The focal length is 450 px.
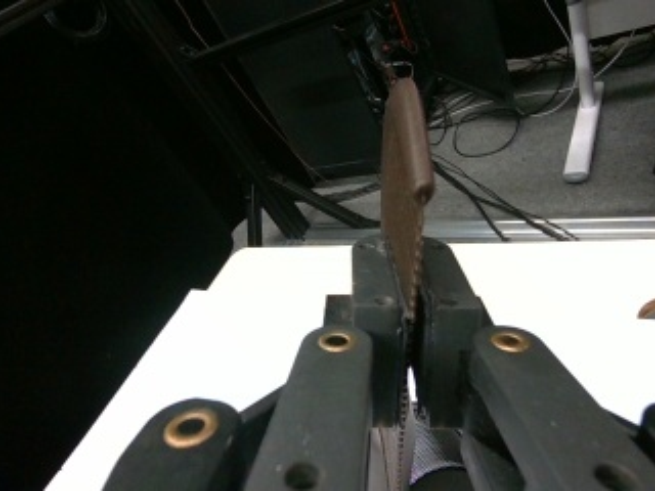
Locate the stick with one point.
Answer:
(402,172)

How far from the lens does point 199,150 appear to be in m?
1.547

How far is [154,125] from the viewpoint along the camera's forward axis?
4.658ft

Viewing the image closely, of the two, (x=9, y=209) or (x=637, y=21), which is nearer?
(x=9, y=209)

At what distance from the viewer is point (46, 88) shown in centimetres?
114.8

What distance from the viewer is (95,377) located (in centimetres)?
124.8

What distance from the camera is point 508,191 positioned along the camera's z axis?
54.85 inches

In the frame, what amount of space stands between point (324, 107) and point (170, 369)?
49.46 inches

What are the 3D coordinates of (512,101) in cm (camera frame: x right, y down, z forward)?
(66.6, -51.9, 154.9)

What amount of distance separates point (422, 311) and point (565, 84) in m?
1.897

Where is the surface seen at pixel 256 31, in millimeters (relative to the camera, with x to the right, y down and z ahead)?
(-178, -546, 1146)

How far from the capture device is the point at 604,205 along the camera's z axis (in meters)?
1.172

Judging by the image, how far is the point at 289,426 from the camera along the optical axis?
0.176 ft

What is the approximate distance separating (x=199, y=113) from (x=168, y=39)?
21.0cm

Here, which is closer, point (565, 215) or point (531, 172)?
point (565, 215)

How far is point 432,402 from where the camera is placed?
0.079 metres

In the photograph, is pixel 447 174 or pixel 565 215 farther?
pixel 447 174

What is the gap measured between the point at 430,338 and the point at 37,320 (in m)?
1.284
